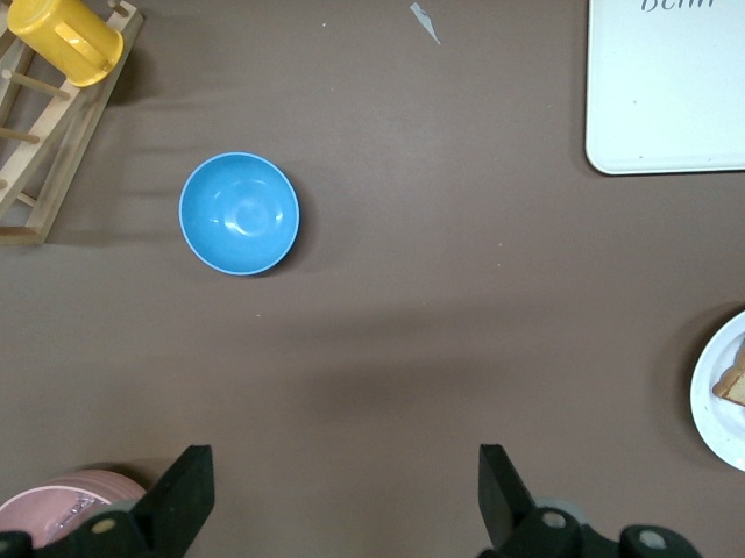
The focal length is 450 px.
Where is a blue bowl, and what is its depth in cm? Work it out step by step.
Location: (239, 209)
Edge pixels: (239, 152), (239, 274)
Span in the image = 274 − 152 = 122 px
True span ≈ 13.6 cm
Distance = focal length × true span / span in the image = 450 × 13.6 / 122 = 50.2 cm
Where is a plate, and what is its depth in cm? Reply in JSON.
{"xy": [717, 417], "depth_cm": 54.8}
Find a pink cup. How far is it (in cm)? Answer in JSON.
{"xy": [50, 510], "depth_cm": 56.0}
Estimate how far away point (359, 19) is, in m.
0.511
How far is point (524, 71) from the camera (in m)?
0.513
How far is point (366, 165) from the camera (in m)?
0.532
